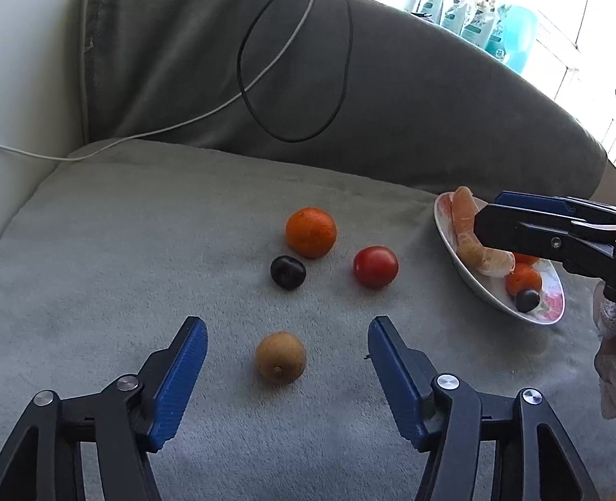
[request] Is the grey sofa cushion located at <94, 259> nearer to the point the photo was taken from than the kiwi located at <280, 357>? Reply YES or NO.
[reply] NO.
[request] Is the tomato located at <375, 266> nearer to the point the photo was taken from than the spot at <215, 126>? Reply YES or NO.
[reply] YES.
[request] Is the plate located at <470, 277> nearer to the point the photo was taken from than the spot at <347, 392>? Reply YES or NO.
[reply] NO.
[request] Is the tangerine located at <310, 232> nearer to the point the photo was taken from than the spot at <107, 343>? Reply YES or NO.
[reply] NO.
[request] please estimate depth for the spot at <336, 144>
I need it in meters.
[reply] Around 0.33 meters.
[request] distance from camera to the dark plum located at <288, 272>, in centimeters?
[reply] Around 20 centimeters.
